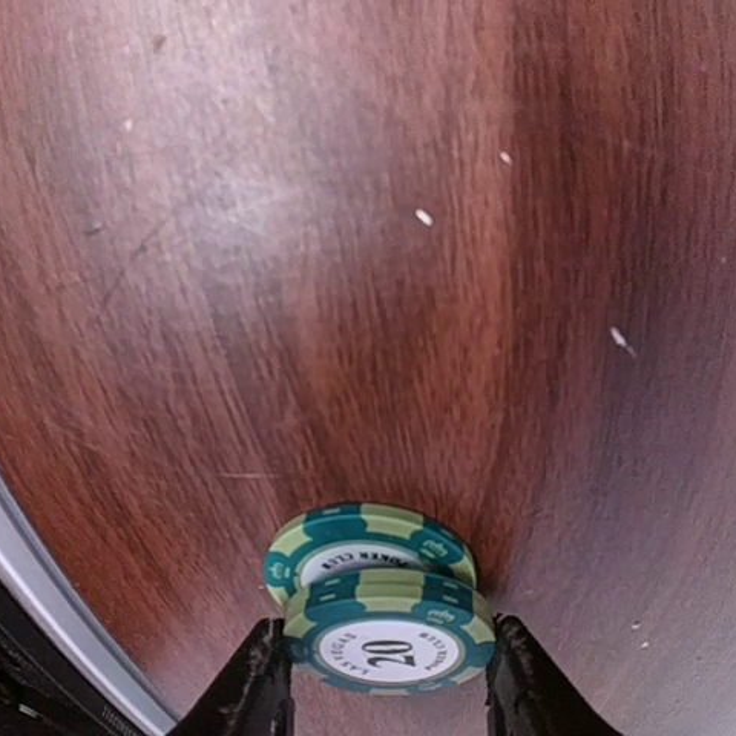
1. How far is the green chip located at (382, 632) from where the picture was taken? Reply in plain English.
The picture puts the green chip located at (382, 632) at a depth of 79 mm.
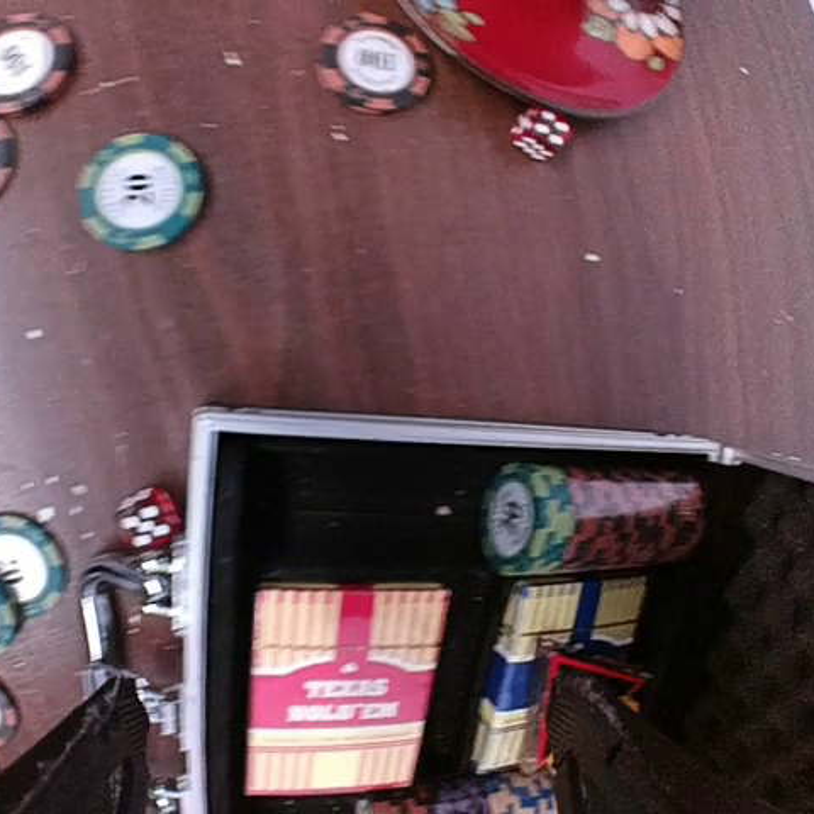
2. How far is the red die located at (541, 131) from where the picture was taken? Reply in plain English.
The picture puts the red die located at (541, 131) at a depth of 191 mm.
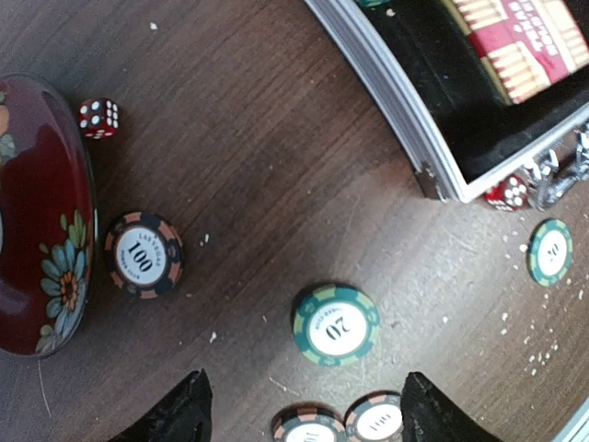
3. How far is the green chip located at (550, 248) from where the picture was taken? Reply in plain English.
The picture puts the green chip located at (550, 248) at a depth of 142 mm.
